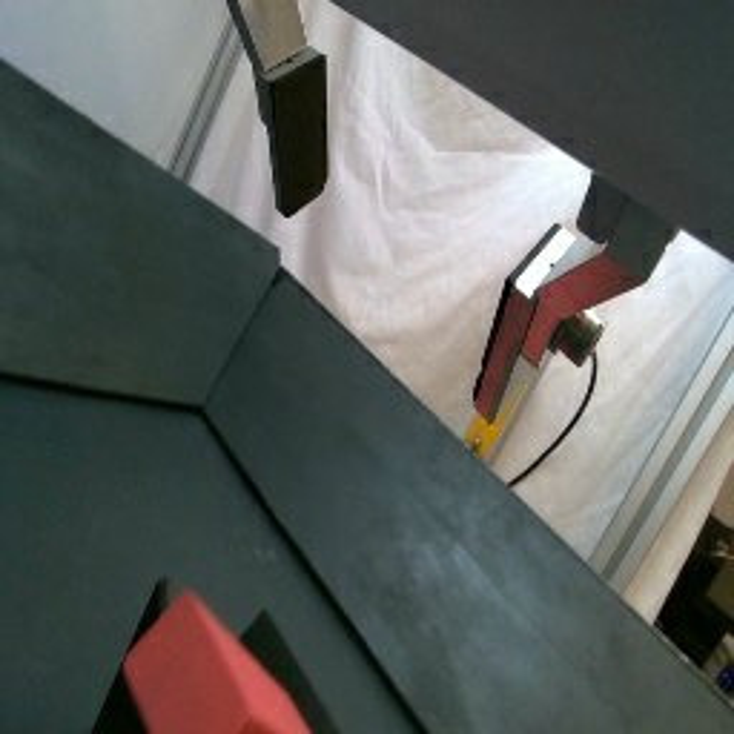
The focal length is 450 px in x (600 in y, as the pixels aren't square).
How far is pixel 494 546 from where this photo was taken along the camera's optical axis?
0.446m

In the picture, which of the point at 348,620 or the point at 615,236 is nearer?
the point at 615,236

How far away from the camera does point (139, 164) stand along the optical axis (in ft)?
1.606

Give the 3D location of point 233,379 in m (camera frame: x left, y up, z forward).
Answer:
(0.155, -0.009, 0.558)

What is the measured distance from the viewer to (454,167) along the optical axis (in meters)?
0.699

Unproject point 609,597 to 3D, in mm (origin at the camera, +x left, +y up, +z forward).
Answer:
(-238, -162, 422)

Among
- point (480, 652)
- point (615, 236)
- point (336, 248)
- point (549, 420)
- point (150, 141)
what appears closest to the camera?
point (615, 236)

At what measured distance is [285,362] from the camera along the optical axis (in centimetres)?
57.5

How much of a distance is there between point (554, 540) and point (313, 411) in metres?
0.280

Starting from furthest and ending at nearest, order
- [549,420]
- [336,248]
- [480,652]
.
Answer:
[336,248] → [549,420] → [480,652]

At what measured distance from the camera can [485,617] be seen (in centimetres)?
40.8

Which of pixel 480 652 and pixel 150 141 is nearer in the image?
pixel 480 652

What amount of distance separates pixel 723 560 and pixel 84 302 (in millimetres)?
4236

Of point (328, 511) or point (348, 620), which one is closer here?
point (348, 620)

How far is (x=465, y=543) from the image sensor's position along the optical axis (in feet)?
1.466

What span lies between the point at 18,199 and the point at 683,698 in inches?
25.68

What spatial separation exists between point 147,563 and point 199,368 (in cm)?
24.0

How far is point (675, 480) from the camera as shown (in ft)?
1.503

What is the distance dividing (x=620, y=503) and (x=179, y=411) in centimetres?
50.1

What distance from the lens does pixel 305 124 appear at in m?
0.136

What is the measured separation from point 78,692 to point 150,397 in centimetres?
27.7

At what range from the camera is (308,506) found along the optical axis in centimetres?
46.5

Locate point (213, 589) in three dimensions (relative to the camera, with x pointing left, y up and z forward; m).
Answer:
(0.112, -0.127, 0.345)
